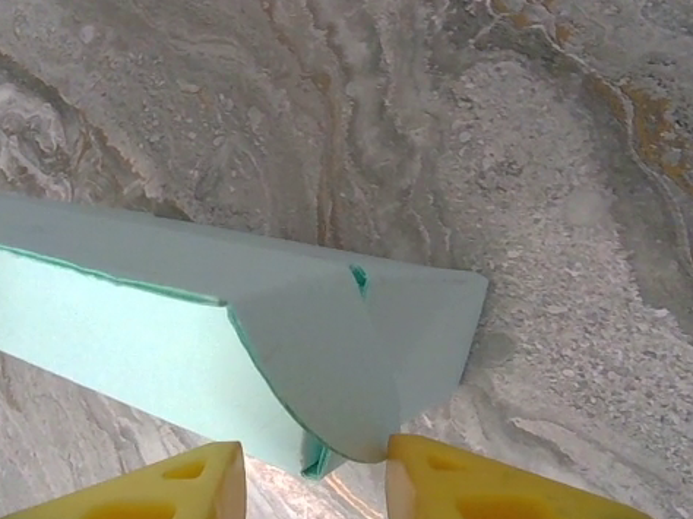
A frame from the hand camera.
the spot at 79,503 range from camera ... 69 millimeters.
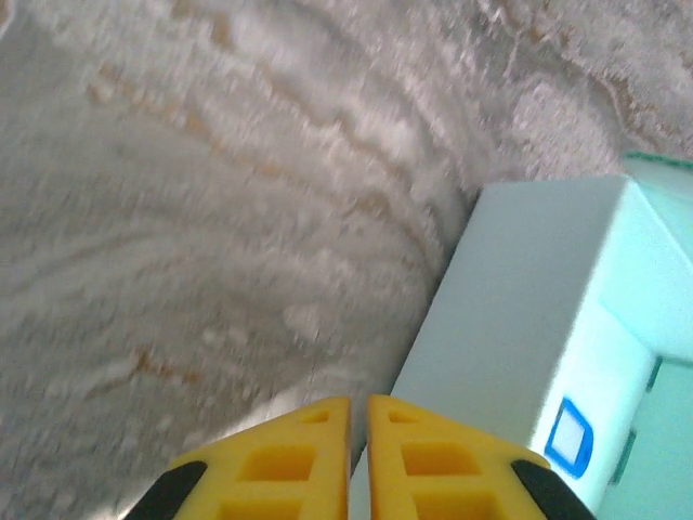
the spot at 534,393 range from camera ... 84 millimeters.
